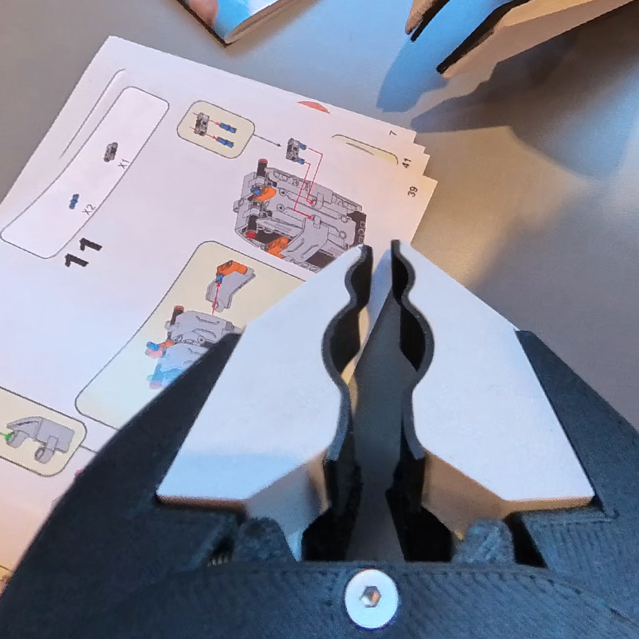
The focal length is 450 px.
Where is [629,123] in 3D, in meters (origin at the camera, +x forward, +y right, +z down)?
(0.161, 0.129, -0.081)

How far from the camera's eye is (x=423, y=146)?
164mm

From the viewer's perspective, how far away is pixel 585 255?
5.94 inches

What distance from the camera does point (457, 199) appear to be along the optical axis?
0.520 feet

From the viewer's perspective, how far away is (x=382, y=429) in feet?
0.47

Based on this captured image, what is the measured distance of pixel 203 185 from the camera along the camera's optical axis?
0.16 meters

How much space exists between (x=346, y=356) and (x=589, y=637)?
0.07 metres

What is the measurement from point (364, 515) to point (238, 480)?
0.261ft

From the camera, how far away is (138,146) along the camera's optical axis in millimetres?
169

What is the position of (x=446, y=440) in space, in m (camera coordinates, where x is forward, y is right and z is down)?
(0.071, 0.022, 0.019)

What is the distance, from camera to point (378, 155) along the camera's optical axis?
6.43 inches

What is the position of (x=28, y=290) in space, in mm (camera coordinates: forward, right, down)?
(156, -88, -10)

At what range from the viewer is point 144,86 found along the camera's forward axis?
0.17 m

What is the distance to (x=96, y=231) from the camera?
16.1 cm
